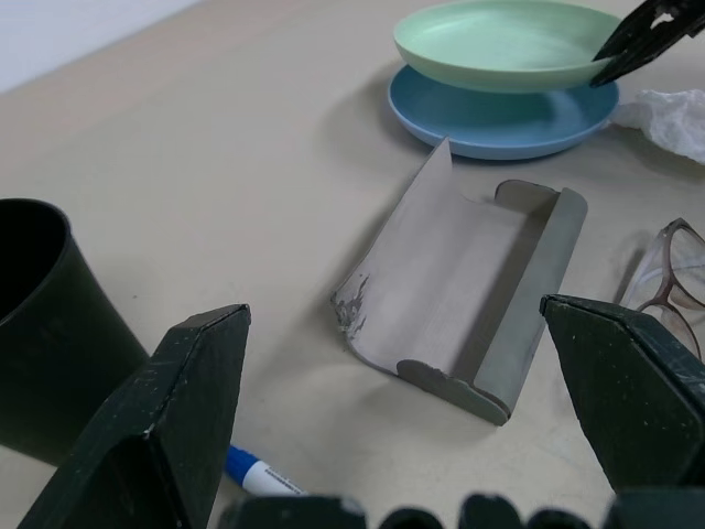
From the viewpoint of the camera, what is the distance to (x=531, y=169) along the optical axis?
0.307m

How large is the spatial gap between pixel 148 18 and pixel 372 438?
63.7 cm

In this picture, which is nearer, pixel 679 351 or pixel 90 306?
pixel 679 351

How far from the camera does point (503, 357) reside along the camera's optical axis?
0.190m

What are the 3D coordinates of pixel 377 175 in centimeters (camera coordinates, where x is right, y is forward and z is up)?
(1.8, 32.5, 6.8)

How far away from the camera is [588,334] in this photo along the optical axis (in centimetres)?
8.5

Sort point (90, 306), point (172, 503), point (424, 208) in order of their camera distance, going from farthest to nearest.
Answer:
point (424, 208)
point (90, 306)
point (172, 503)

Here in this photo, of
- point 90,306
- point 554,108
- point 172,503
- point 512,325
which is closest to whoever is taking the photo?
point 172,503

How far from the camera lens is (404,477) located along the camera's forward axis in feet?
0.604

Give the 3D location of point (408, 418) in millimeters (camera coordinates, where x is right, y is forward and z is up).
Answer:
(26, 202, -70)

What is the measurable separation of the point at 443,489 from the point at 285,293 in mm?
135

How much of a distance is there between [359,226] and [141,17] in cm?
51.1

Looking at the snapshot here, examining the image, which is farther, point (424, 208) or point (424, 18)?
point (424, 18)

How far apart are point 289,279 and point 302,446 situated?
10.2 cm

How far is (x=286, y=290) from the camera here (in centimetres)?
26.1

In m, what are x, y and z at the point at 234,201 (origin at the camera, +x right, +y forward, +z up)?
(-0.087, 0.322, 0.048)

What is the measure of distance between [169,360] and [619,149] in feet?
1.116

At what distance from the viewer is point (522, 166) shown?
0.310 metres

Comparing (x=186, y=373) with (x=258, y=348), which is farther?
(x=258, y=348)

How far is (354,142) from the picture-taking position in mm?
355

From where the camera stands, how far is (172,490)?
0.061 meters

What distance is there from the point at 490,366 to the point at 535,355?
4.2cm

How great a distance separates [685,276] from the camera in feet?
0.735
